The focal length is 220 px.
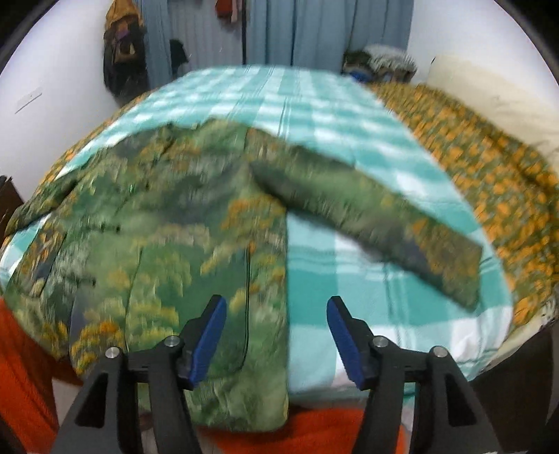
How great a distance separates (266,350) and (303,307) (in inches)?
2.84

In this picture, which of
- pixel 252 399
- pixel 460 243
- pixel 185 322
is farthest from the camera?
pixel 460 243

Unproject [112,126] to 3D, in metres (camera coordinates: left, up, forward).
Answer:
(0.681, 0.429, 0.613)

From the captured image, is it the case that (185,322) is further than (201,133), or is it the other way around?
(201,133)

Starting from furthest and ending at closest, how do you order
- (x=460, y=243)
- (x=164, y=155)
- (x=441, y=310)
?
1. (x=164, y=155)
2. (x=460, y=243)
3. (x=441, y=310)

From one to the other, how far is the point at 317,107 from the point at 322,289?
2.263 ft

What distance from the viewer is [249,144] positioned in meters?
0.412

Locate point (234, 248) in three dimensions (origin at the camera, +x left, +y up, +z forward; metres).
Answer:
(0.048, -0.023, 0.227)

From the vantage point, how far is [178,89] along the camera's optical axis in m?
0.879

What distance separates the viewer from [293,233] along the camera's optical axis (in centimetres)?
29.0

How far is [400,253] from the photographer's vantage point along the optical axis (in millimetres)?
261

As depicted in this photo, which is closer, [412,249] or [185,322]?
[185,322]

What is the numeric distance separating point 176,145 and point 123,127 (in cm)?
43.1

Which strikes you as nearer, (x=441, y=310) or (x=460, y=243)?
(x=441, y=310)

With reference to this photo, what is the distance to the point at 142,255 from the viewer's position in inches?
8.25

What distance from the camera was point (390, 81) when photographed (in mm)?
1645

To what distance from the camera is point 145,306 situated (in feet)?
0.588

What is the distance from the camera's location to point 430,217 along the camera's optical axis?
12.79 inches

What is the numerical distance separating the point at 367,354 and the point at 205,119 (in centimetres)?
68.6

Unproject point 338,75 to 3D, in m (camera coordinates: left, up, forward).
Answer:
(-0.435, 1.137, 1.262)

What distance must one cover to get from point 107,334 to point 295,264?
9.24 inches

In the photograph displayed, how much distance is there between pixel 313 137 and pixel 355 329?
1.681ft

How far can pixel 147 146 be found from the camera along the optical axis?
41.2cm
